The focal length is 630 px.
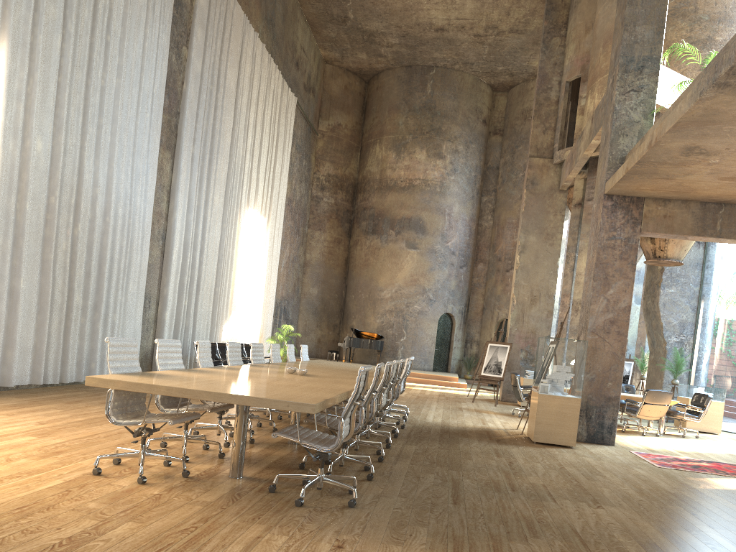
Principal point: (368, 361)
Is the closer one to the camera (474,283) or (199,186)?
(199,186)

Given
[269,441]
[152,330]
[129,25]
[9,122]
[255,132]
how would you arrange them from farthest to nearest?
[255,132]
[152,330]
[129,25]
[9,122]
[269,441]

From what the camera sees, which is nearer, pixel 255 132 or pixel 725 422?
pixel 255 132

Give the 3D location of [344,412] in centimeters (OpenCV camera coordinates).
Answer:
(-16, 36, 446)

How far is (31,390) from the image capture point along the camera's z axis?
8911 mm

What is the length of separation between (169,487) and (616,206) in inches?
318

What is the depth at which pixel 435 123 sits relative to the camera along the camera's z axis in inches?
920

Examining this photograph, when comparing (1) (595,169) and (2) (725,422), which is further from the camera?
(2) (725,422)

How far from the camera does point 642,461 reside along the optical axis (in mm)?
8435

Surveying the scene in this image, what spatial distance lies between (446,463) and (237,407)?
8.54ft

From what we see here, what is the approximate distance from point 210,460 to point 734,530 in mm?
4420

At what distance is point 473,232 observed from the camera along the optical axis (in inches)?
971

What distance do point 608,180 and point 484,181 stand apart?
52.9 ft

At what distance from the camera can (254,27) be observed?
1633cm

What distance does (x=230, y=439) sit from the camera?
6752mm

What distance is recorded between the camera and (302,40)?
2077cm

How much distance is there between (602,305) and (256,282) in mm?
10999

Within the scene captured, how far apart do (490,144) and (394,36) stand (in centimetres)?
587

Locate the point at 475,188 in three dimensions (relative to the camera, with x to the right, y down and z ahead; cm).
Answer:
(415, -668, 2442)

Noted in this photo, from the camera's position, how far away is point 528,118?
77.2 ft

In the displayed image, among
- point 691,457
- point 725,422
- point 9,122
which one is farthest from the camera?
point 725,422

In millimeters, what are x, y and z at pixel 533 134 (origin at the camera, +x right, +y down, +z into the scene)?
(4378, -5989, 16692)

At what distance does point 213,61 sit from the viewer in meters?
13.7
